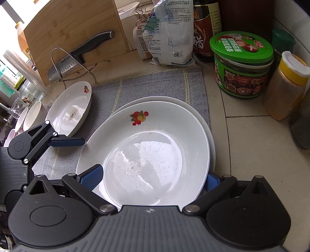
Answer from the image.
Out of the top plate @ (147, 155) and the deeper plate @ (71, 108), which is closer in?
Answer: The top plate is nearer the lens.
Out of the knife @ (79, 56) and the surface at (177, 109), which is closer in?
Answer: The surface at (177, 109) is nearer the lens.
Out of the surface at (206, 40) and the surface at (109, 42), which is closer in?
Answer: The surface at (206, 40) is nearer the lens.
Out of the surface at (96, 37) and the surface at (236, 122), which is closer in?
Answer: The surface at (236, 122) is nearer the lens.
